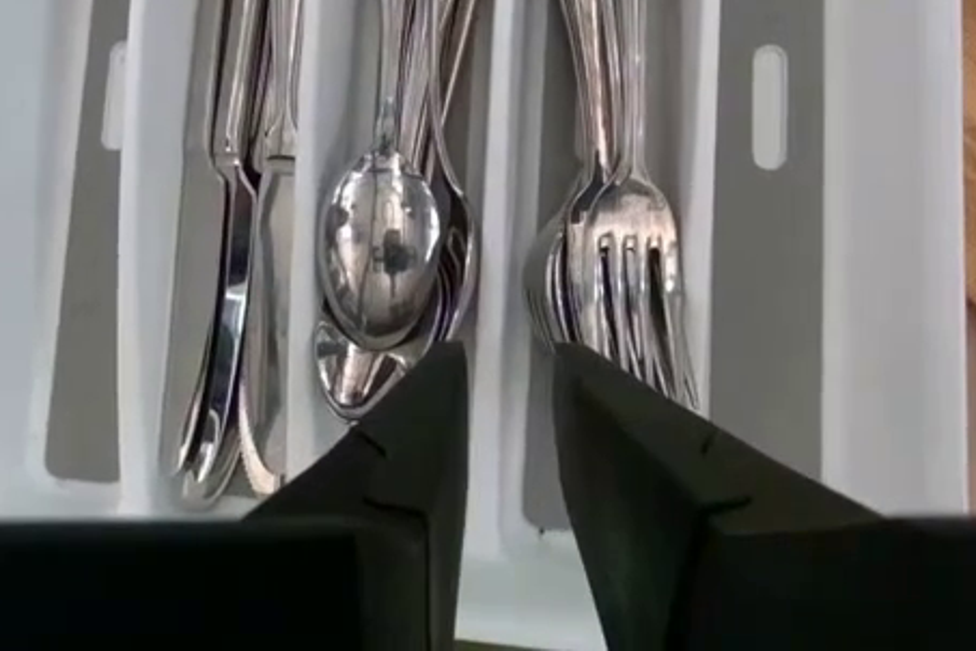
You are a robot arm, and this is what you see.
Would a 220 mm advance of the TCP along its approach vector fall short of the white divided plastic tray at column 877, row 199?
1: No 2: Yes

1

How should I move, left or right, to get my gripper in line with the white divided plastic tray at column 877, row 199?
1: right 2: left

1

